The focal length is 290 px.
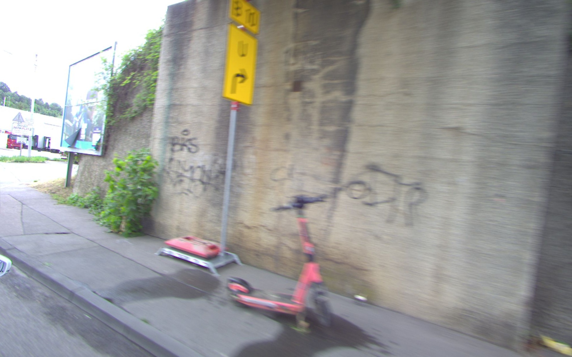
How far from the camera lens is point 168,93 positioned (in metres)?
5.29

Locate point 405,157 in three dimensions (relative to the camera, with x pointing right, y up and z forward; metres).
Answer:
(1.35, 0.32, 3.36)

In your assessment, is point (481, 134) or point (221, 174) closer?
point (481, 134)

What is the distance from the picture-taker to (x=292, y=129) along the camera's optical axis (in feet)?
13.3

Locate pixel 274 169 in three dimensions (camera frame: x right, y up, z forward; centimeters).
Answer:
(-18, 24, 417)

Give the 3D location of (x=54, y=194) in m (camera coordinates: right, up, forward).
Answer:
(-6.94, -0.22, 8.75)

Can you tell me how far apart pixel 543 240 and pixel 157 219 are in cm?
558

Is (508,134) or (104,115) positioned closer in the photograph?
(508,134)

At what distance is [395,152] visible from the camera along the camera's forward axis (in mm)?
3420

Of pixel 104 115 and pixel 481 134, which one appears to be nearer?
pixel 481 134

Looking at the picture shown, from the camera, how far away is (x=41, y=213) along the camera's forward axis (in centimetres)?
643

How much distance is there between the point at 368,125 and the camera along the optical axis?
355 cm

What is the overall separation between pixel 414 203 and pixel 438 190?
0.91ft

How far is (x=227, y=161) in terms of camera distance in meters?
4.57

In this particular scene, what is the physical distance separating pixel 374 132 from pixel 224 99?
6.68ft

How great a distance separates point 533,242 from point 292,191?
2615 millimetres

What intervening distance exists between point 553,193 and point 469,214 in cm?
107

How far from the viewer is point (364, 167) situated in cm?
354

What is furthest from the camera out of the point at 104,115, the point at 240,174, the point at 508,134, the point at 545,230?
the point at 104,115

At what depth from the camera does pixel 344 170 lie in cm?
368

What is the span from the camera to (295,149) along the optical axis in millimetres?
4015

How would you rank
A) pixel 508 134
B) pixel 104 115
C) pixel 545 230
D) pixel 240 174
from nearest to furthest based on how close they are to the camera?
pixel 508 134 → pixel 545 230 → pixel 240 174 → pixel 104 115

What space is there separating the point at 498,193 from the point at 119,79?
800 centimetres
